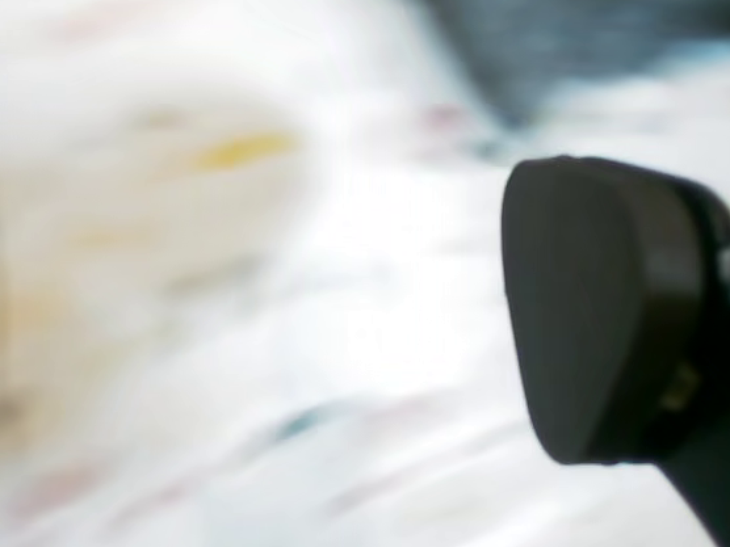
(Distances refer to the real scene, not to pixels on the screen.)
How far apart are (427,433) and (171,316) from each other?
67mm

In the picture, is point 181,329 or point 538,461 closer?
point 181,329

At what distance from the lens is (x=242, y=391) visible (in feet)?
0.49

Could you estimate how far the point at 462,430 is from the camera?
17.5 cm

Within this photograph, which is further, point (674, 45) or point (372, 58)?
point (674, 45)

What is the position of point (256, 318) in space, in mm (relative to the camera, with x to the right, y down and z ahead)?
(-23, 9, 151)

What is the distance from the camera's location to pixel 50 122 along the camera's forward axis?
12.9 centimetres

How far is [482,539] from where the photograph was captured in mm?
180

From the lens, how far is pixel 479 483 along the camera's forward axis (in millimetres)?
179

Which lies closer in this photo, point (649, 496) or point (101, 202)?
point (101, 202)

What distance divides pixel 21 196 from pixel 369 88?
7.6 cm

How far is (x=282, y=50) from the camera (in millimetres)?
147

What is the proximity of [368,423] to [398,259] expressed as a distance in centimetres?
3.8

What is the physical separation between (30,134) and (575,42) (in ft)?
0.42

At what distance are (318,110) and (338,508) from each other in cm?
8.8

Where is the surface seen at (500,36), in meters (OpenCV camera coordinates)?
(0.030, -0.055, 0.168)

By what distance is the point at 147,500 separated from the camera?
142mm

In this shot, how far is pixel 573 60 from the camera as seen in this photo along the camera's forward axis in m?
0.18

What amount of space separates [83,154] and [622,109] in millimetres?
133

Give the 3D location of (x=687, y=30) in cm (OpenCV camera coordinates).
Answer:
(8.1, -6.2, 19.5)

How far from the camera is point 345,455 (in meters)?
0.16
